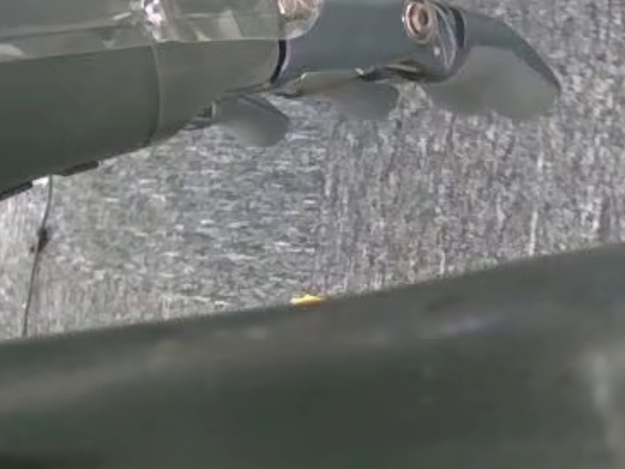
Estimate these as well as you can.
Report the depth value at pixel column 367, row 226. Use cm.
Roughly 68cm.
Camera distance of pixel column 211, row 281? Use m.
Roughly 0.77m.
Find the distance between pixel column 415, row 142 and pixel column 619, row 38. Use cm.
Roughly 19cm.
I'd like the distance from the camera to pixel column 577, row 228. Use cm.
Roughly 57cm.
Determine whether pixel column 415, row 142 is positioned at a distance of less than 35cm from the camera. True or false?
False.
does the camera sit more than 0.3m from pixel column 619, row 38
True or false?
True.
